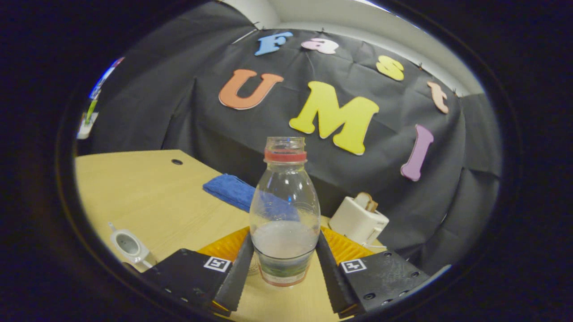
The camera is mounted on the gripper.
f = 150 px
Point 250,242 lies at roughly 108 mm from the camera.
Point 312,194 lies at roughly 110 mm from the camera.
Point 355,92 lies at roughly 596 mm from the camera.
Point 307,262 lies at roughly 112 mm from the camera.
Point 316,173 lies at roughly 626 mm from the camera.
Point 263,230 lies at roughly 100 mm from the camera.
